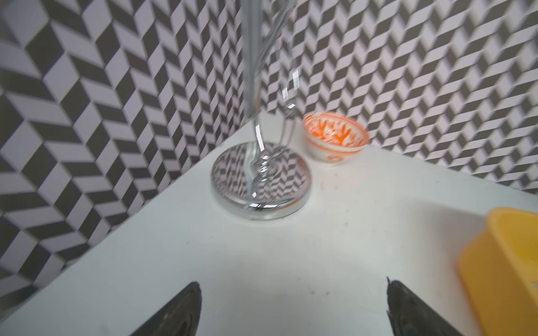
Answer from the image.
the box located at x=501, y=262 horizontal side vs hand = Right
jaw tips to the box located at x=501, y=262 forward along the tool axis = 5.3 centimetres
